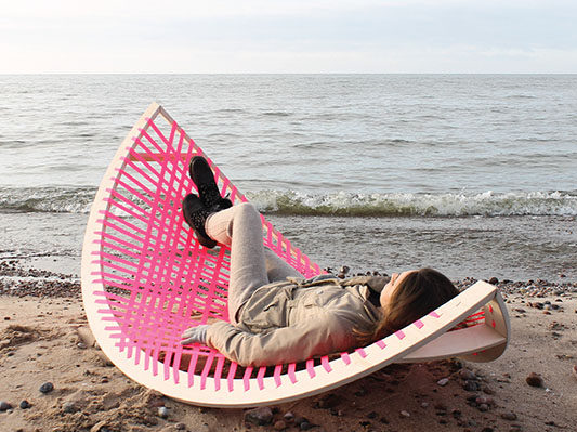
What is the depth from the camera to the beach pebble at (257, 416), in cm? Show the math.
Edges: (244, 417), (273, 415)
Physical size across the view ≈ 11.6 cm
Size in pixels = √((273 - 244)² + (417 - 415)²) = 29 px
Focal length ≈ 600 px
Distance from the camera = focal length × physical size / size in pixels = 600 × 11.6 / 29 = 240.0 cm
